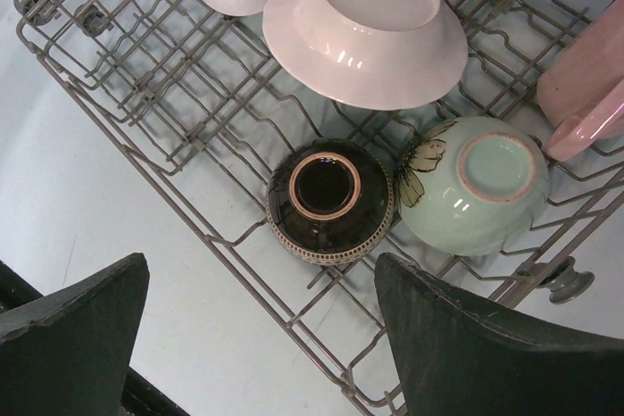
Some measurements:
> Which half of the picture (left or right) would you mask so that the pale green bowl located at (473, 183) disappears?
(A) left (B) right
B
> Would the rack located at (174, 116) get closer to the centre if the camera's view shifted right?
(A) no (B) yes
A
